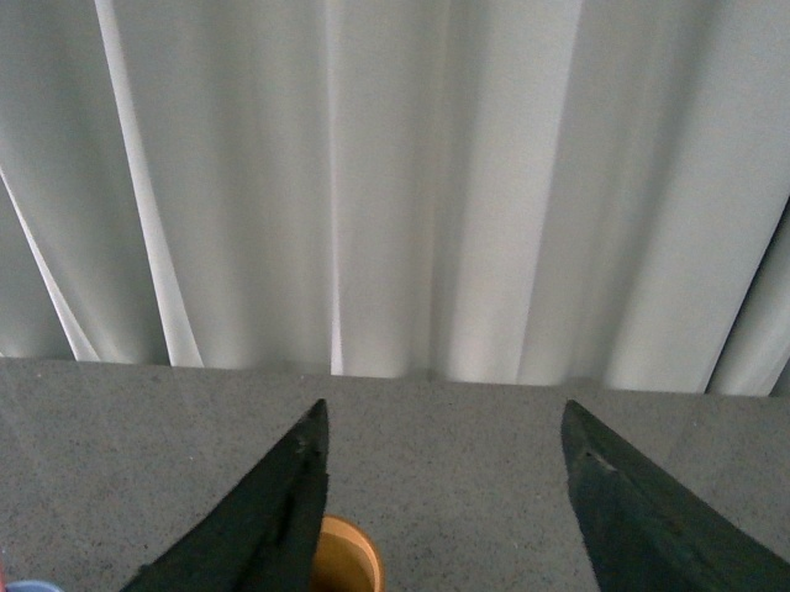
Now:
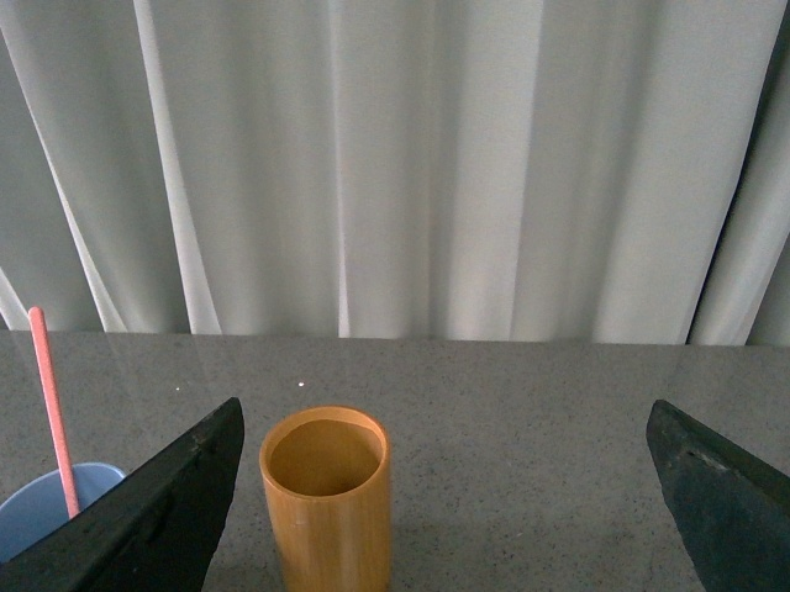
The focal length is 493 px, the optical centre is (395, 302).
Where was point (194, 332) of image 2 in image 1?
[173, 364]
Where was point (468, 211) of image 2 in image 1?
[477, 249]
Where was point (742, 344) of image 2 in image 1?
[766, 396]
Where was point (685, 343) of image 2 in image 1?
[705, 393]
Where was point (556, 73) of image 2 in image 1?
[584, 104]
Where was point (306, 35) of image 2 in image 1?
[299, 49]
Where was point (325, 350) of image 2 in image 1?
[315, 391]
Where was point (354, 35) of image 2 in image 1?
[355, 54]
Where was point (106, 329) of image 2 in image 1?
[78, 358]
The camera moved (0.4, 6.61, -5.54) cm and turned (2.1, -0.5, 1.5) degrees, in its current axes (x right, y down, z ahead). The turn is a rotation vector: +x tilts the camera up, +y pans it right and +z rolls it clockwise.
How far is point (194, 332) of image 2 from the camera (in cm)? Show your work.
Same point in image 1: (173, 364)
Lens distortion: small
Corrected for the turn = (173, 364) rotated by (-2.1, 0.5, -1.5) degrees = (179, 388)
Shift in y = 388 − 332 = 56 px
Pixels from centre = 388 − 302 = 86 px
Depth = (focal length × move down − pixels from centre × move ahead) / shift = (493 × 6.61 − 86 × (-5.54)) / 56 = (3258.73 − (-476.44)) / 56 = 3735.17 / 56 = 66.7 cm
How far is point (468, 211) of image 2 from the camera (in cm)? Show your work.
Same point in image 1: (477, 249)
Lens distortion: small
Corrected for the turn = (477, 249) rotated by (-2.1, 0.5, -1.5) degrees = (480, 265)
Shift in y = 265 − 211 = 54 px
Pixels from centre = 265 − 302 = -37 px
Depth = (focal length × move down − pixels from centre × move ahead) / shift = (493 × 6.61 − (-37) × (-5.54)) / 54 = (3258.73 − 204.98) / 54 = 3053.75 / 54 = 56.6 cm
